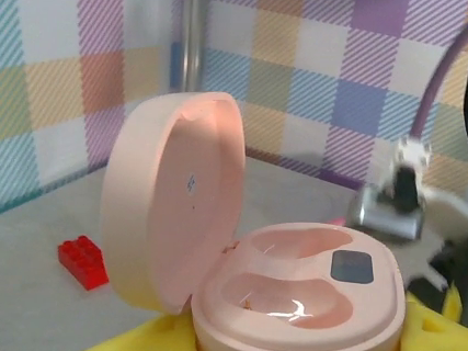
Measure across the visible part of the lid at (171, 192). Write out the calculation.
Actual size ≈ 3.7 cm
Opposite edges: (160, 310), (182, 93)
Size in the image = sqrt((182 - 160)^2 + (310 - 93)^2) = 218 px
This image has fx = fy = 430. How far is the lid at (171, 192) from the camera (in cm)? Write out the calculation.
Depth = focal length * actual size / size in the image = 430 * 3.7 / 218 = 7.3 cm
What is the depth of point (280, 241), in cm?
9.3
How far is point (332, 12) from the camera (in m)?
0.731
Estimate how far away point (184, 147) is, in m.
0.084
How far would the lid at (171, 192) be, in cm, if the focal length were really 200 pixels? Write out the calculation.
Depth = focal length * actual size / size in the image = 200 * 3.7 / 218 = 3.4 cm
